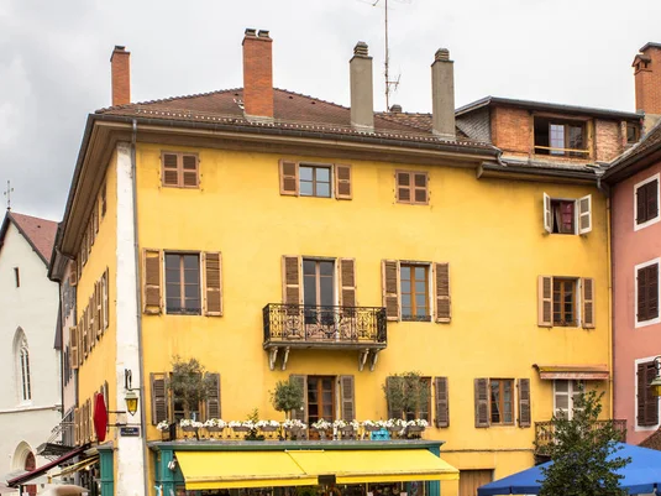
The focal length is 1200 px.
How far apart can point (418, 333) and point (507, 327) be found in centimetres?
237

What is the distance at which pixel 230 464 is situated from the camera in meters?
24.3

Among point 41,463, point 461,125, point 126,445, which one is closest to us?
point 126,445

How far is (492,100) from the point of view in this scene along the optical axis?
29561 millimetres

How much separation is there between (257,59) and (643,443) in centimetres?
1246

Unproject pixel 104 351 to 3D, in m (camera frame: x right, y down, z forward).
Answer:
(-5.28, 2.42, 28.13)

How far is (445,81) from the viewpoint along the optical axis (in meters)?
29.3

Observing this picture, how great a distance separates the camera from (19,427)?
185ft

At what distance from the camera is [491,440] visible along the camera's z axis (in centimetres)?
2828

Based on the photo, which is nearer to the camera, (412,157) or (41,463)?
(412,157)

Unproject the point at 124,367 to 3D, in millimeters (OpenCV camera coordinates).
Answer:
(-4374, 2541, 25527)

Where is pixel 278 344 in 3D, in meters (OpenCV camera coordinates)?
(-1.12, 2.09, 26.05)

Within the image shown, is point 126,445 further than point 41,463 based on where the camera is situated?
No

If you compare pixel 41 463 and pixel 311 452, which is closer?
pixel 311 452

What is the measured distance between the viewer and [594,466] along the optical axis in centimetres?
2107

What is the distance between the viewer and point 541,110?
99.0 feet

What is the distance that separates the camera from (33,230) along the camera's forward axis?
57.3m

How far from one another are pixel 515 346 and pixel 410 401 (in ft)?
11.1

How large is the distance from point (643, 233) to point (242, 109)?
9957mm

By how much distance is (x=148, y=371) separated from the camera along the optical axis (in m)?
25.7

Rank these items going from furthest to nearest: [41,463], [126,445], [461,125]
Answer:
[41,463]
[461,125]
[126,445]

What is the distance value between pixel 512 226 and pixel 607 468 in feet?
30.5

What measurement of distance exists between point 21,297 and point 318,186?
32.6 metres
